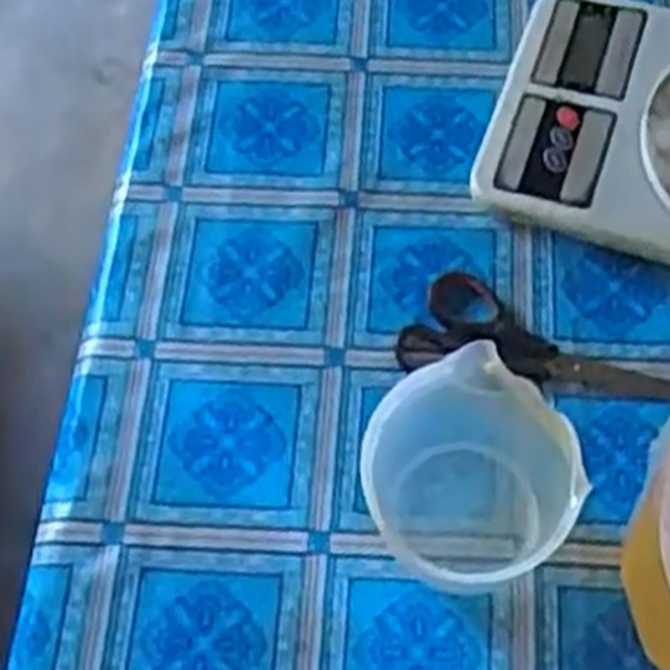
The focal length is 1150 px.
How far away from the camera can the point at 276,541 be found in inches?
22.70

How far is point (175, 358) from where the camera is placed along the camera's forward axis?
24.20 inches

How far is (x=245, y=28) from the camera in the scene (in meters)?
0.691

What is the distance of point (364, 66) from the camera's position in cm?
68.4

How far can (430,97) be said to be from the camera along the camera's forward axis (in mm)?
668

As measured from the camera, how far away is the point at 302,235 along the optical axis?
640 millimetres

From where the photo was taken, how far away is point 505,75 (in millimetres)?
665

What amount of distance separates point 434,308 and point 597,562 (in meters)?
0.153

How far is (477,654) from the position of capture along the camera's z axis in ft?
1.806

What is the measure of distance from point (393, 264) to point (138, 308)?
0.140 metres

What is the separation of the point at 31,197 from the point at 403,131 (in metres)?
0.831

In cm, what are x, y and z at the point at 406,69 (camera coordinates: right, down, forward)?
(4.4, -16.1, 68.1)

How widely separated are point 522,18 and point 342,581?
34.7 cm

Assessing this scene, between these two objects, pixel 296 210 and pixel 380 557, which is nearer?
pixel 380 557

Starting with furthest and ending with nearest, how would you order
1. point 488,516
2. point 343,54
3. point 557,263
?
point 343,54, point 557,263, point 488,516

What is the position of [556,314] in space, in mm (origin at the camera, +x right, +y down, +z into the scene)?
(119, -11, 610)

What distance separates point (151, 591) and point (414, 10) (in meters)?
0.371

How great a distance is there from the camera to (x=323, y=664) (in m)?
0.555

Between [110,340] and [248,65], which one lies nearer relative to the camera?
[110,340]

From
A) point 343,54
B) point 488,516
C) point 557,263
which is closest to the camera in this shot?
point 488,516

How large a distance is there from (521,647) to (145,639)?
175 mm

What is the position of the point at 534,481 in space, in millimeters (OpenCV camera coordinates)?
(101, 72, 585)
